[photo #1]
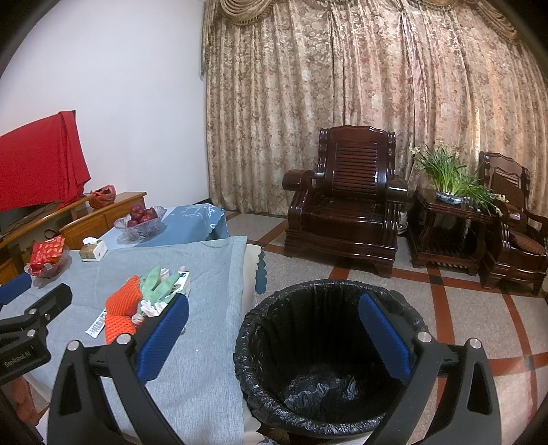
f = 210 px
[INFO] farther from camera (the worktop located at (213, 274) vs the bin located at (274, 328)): worktop
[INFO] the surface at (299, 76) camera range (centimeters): 172
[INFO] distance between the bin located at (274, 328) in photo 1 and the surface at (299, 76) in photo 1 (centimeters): 227
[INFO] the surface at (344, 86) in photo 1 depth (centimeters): 155
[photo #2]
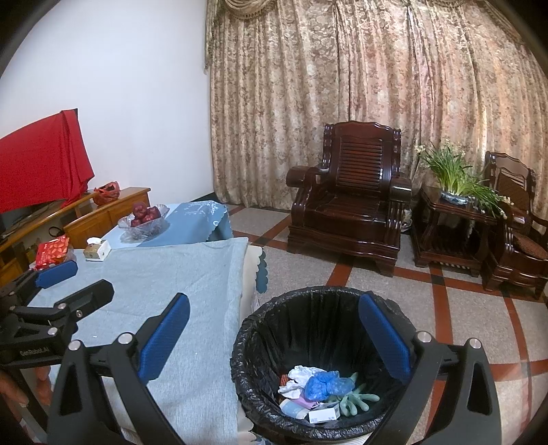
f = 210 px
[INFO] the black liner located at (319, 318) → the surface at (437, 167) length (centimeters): 146
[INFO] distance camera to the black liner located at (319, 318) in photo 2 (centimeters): 46
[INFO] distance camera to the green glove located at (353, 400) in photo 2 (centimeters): 33
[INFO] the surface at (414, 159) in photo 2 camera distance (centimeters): 147
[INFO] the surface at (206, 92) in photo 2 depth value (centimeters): 225
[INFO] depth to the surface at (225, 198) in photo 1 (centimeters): 270
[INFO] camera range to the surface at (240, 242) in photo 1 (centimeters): 65
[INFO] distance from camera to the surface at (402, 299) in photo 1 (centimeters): 36
